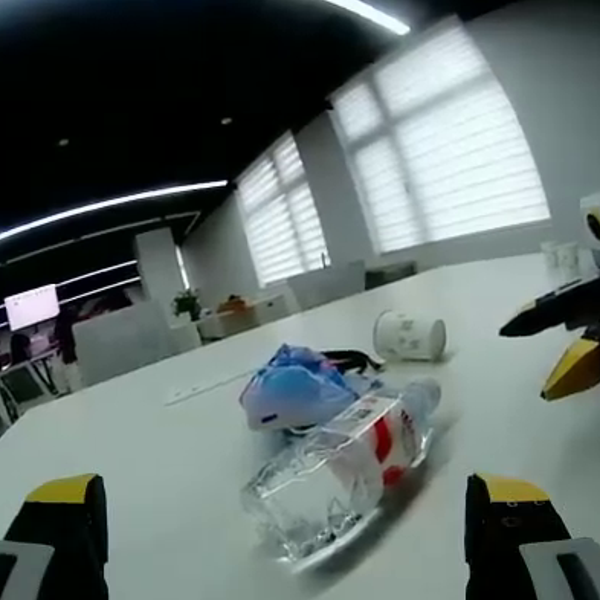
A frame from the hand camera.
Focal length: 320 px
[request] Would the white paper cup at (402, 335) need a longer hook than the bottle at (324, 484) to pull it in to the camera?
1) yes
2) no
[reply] 1
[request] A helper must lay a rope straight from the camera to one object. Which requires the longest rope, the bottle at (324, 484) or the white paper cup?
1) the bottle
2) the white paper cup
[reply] 2
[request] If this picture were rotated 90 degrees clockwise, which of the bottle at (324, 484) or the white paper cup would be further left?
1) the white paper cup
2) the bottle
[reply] 2
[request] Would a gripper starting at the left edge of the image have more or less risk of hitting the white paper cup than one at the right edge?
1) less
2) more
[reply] 1
